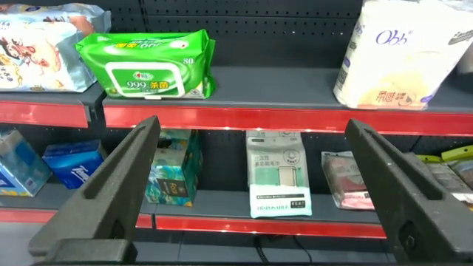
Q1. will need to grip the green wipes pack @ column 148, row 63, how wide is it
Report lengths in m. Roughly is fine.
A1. 0.10

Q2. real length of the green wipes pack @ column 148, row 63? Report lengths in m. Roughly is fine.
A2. 0.18

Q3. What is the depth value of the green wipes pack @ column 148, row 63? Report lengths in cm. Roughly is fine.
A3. 36

